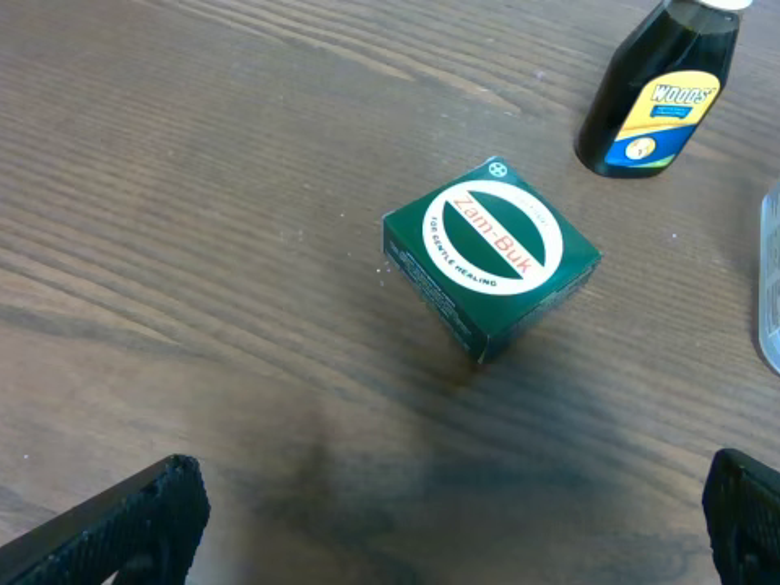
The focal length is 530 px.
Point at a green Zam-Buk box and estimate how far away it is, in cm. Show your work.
Location: (494, 259)
Opposite edges: (440, 189), (542, 313)
Apparent size = sqrt((542 - 440)^2 + (313 - 189)^2) = 161 px
Physical size ≈ 6.6 cm
Distance from the camera = focal length * physical size / apparent size = 530 * 6.6 / 161 = 21.7 cm
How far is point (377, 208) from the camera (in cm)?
24.2
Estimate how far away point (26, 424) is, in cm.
17.7
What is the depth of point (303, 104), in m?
0.27
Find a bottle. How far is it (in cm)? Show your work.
Location: (663, 80)
Opposite edges: (615, 57), (711, 105)
Apparent size = sqrt((711 - 615)^2 + (105 - 57)^2) = 107 px
Physical size ≈ 4.9 cm
Distance from the camera = focal length * physical size / apparent size = 530 * 4.9 / 107 = 24.3 cm
